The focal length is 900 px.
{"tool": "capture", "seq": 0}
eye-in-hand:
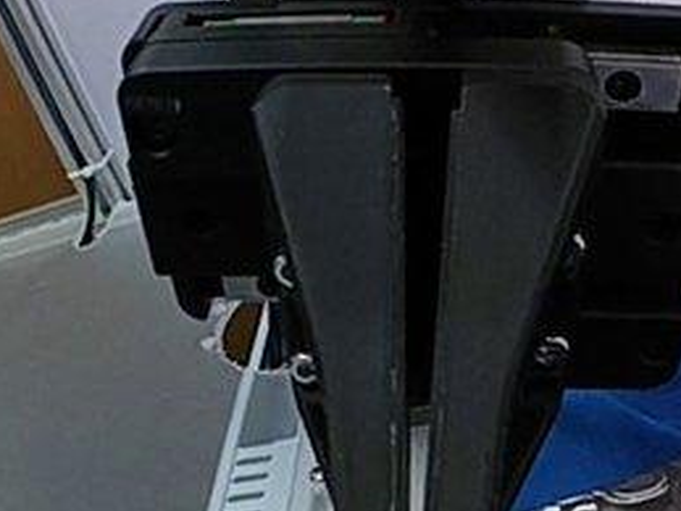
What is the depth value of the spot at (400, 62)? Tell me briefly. Around 12.1 cm.
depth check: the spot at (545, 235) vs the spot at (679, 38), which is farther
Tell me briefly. Probably the spot at (679, 38).
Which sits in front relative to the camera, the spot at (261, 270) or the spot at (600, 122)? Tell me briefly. the spot at (600, 122)
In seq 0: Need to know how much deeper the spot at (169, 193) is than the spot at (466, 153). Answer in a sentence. The gap is 3.3 cm.
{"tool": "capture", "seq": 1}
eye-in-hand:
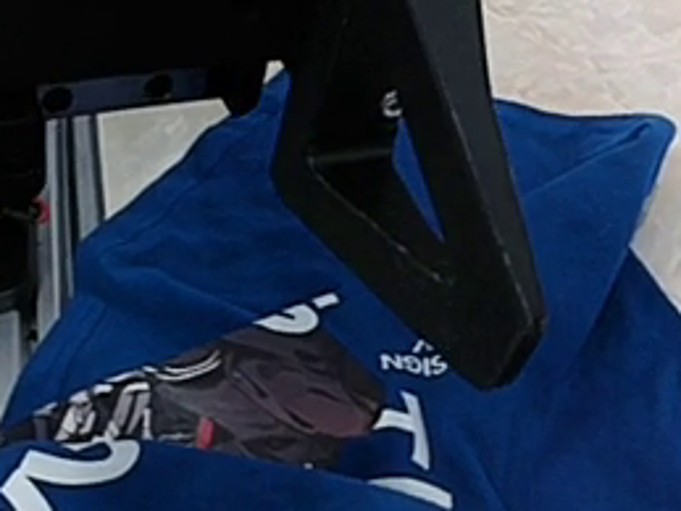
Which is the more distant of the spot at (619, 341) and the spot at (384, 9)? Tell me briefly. Looks like the spot at (619, 341).
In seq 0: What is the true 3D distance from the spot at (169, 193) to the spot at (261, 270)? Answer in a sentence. That's roughly 2.3 cm.
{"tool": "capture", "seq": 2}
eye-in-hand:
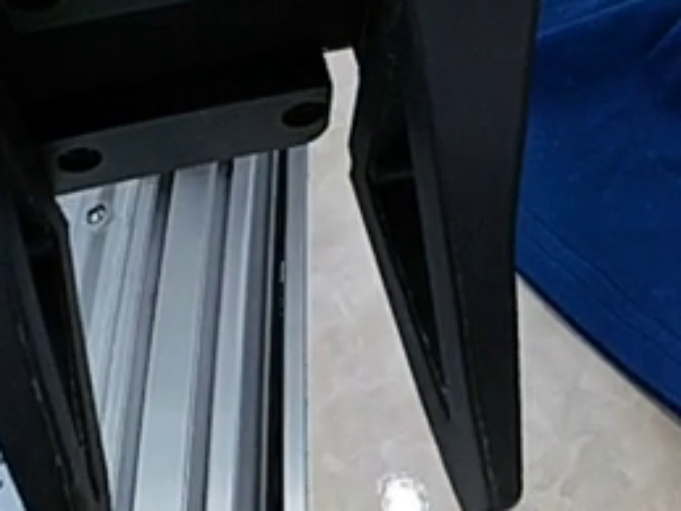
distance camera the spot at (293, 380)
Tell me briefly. Approximately 29.1 cm.
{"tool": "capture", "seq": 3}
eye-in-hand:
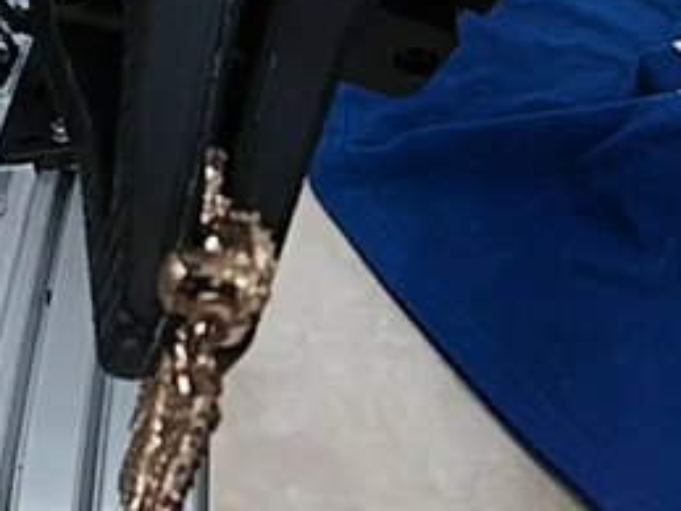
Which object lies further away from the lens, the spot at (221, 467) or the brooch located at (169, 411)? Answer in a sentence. It's the spot at (221, 467).
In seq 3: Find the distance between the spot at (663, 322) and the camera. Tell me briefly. About 29.1 cm.
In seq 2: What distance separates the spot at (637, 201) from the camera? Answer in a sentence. It's 27.5 cm away.
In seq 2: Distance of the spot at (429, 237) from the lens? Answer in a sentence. It's about 11.3 cm away.
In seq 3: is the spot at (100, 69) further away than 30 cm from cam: no
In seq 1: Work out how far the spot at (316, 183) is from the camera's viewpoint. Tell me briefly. Estimated at 15.0 cm.
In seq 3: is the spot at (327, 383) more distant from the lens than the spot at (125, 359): yes
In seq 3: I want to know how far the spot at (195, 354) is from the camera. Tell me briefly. Estimated at 7.2 cm.
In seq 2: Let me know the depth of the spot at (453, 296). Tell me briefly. Approximately 10.9 cm.
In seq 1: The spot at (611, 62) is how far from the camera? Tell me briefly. Looks like 42.9 cm.
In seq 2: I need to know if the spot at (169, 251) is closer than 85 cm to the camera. yes
